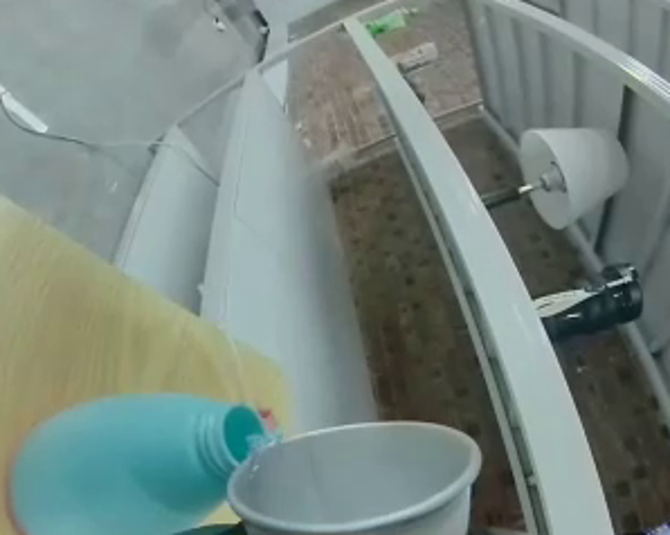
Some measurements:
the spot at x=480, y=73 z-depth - 137 cm.
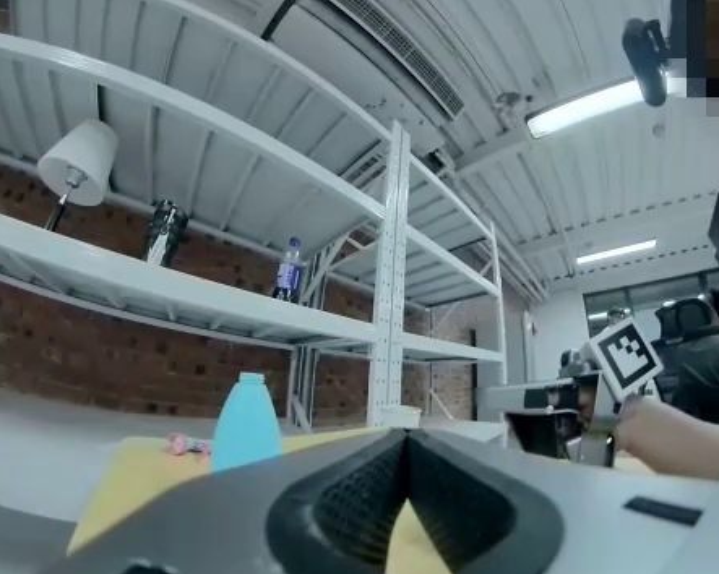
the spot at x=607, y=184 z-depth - 177 cm.
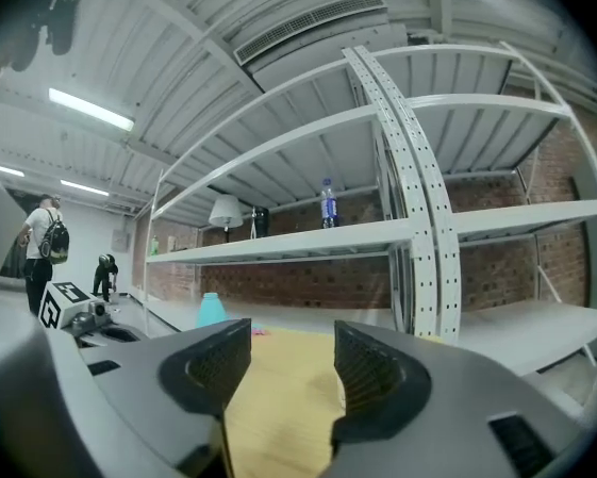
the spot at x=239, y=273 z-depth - 143 cm.
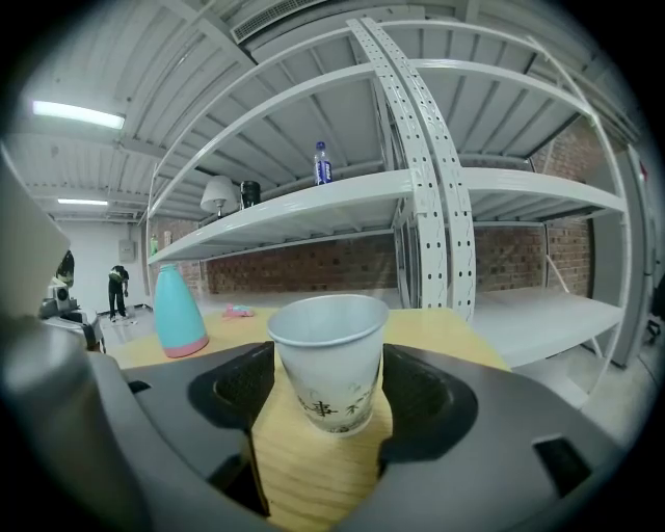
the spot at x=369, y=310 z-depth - 10 cm.
